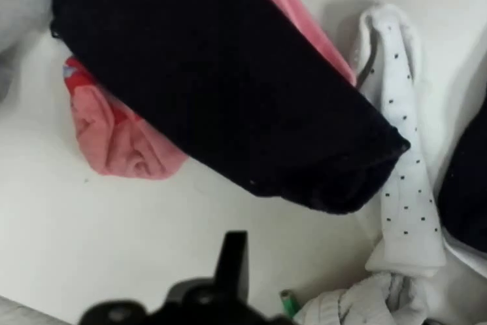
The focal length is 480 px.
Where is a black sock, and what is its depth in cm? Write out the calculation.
Location: (228, 81)
Opposite edges: (167, 137), (274, 3)
Span in pixels = √((274 - 167)² + (137 - 3)²) = 171 px
Actual span ≈ 7.6 cm
Distance = focal length · actual span / span in pixels = 480 · 7.6 / 171 = 21.3 cm
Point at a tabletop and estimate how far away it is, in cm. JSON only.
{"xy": [138, 238], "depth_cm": 29.6}
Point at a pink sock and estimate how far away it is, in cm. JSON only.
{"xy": [128, 146], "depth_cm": 23.4}
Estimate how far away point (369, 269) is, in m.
0.292
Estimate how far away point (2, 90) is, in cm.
22.2
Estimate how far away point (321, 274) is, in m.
0.307
